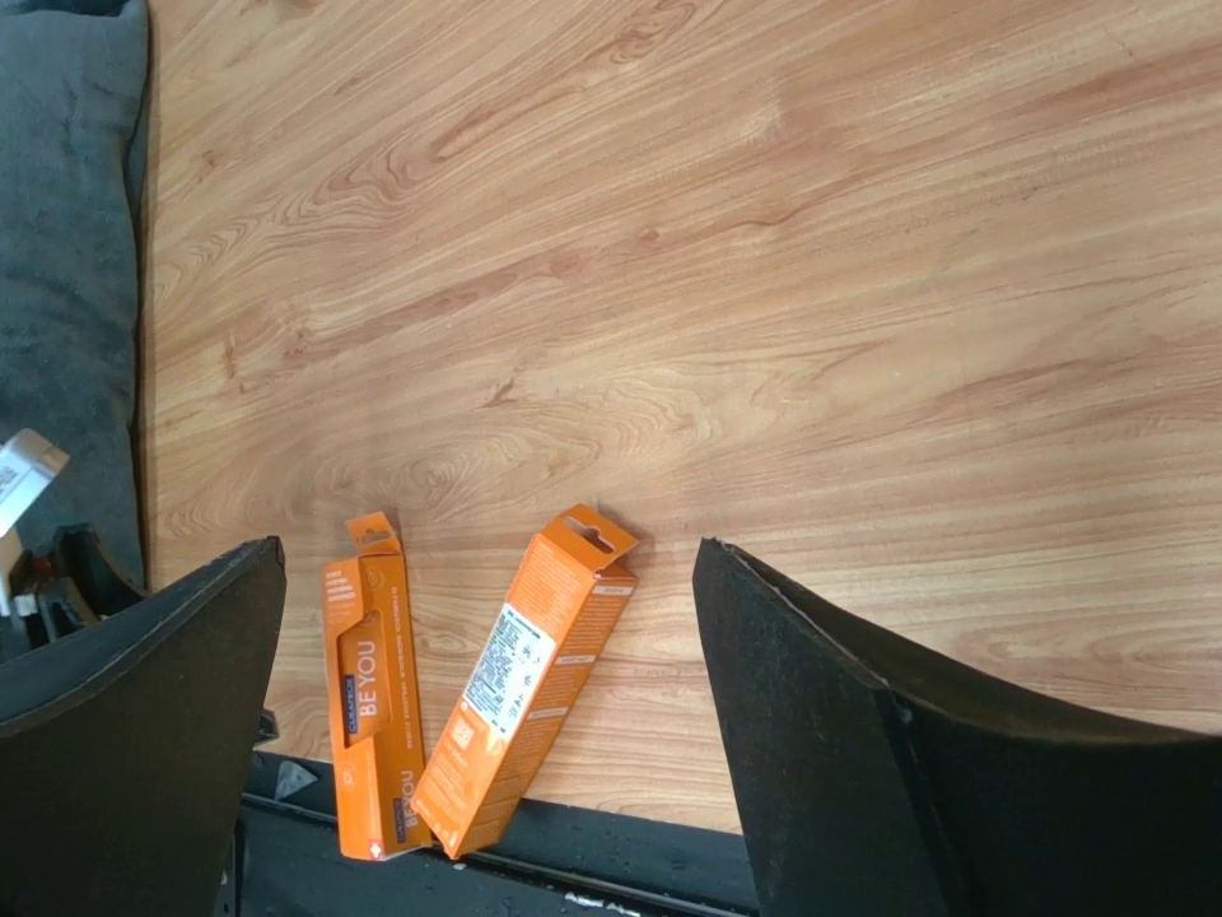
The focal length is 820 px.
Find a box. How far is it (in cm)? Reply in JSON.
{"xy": [575, 583], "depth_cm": 35.2}
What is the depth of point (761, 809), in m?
0.110
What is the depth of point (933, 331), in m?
0.294
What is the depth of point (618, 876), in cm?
37.0
